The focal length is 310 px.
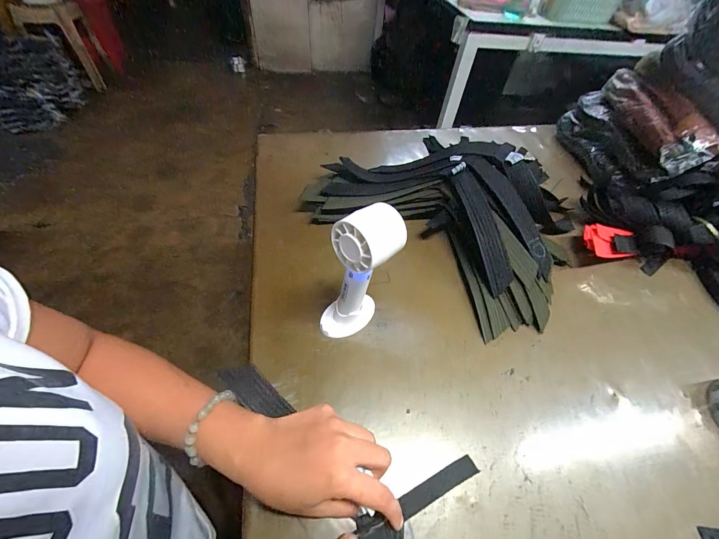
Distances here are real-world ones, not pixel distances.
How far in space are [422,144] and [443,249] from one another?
1.039 ft

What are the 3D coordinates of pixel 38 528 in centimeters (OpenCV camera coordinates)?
(-16.2, 13.1, 15.5)

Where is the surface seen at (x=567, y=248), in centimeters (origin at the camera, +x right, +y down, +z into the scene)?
(32.7, -3.3, 48.3)

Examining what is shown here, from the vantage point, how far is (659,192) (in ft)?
1.551

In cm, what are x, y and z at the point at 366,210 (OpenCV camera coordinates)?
(0.6, -5.2, 27.0)

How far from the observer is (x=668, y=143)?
18.31 inches

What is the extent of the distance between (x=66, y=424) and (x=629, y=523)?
1.458ft

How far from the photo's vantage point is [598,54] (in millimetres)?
1273

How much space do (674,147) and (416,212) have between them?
398mm

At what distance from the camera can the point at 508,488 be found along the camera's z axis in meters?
0.282

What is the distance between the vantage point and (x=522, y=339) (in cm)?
37.6

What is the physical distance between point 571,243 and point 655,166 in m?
0.174

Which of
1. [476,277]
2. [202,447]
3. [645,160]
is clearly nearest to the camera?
[202,447]

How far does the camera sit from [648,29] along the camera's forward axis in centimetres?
118.5

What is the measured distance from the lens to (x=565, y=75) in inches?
54.04

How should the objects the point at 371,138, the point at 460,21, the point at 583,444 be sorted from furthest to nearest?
the point at 460,21, the point at 371,138, the point at 583,444

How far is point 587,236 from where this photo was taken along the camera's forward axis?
0.442 metres

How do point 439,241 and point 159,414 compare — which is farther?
point 439,241

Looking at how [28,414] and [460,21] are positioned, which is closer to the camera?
[28,414]

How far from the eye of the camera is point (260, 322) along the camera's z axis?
401 mm

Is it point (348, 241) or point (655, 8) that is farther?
point (655, 8)

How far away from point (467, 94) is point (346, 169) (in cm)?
117.8

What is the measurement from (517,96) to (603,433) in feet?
5.168
